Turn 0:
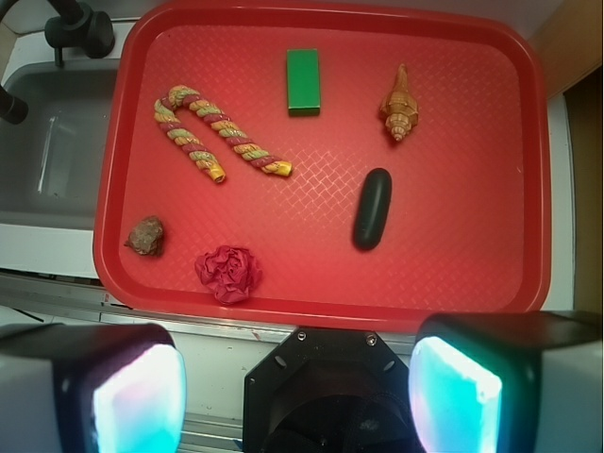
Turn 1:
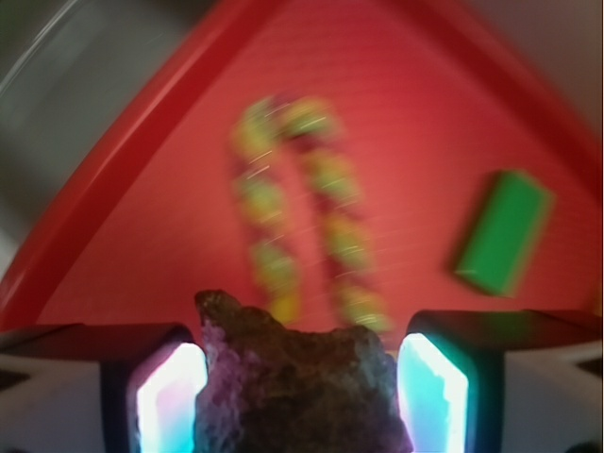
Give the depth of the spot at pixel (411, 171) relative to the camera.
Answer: approx. 6.5 in
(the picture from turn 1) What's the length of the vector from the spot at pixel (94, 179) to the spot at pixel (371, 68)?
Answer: approx. 5.9 in
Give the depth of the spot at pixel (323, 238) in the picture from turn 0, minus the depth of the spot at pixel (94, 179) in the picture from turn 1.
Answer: 6.1 in
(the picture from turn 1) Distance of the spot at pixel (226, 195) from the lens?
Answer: approx. 6.0 in
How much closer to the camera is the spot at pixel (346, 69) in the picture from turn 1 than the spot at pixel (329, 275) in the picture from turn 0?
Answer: 5.0 in
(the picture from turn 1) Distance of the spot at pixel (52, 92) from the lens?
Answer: approx. 6.6 in
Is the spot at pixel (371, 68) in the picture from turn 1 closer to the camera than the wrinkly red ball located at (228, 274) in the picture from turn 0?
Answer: yes
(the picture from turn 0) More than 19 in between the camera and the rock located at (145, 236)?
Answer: no
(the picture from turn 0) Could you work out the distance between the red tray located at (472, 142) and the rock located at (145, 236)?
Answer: approx. 12.6 in
